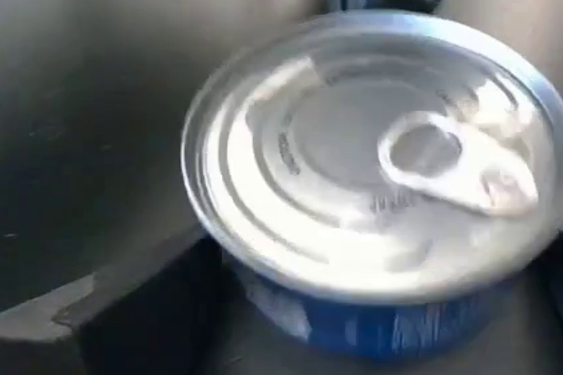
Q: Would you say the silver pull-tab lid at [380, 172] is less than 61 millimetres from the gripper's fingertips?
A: yes
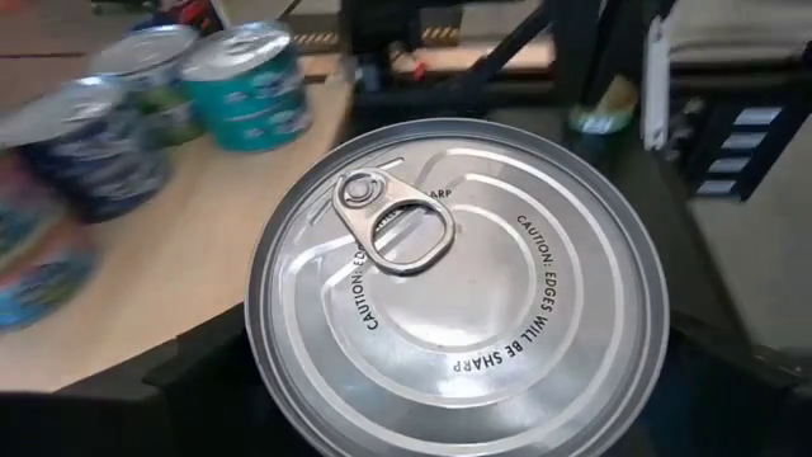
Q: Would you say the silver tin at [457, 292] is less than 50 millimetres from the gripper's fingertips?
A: yes
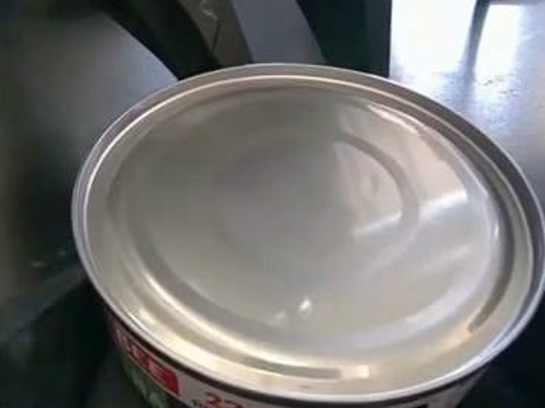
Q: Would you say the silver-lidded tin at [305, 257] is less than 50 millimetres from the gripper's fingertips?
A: yes
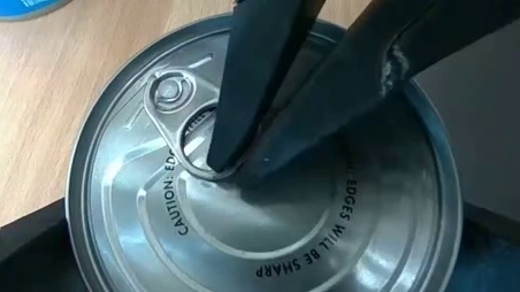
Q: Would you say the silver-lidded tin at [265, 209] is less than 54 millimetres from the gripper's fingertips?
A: yes
